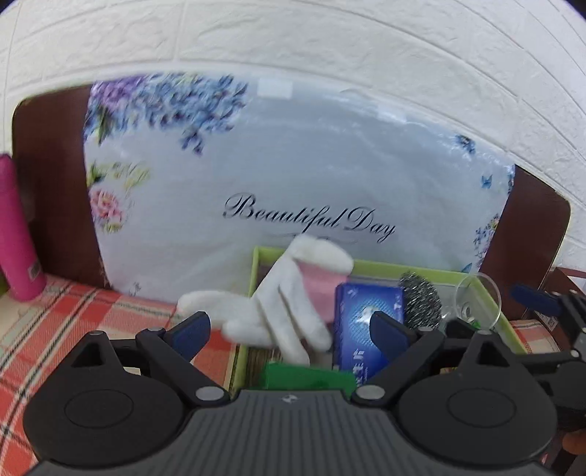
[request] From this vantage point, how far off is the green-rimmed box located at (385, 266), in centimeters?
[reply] 28.1 centimeters.
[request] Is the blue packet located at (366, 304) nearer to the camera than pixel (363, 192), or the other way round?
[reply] The blue packet located at (366, 304).
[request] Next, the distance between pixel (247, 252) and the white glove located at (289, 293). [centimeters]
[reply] 9.2 centimeters.
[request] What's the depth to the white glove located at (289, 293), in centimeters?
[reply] 20.3 centimeters.
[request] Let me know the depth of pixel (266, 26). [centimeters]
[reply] 19.0 centimeters.
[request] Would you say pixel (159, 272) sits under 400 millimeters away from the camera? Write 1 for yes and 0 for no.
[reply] 1
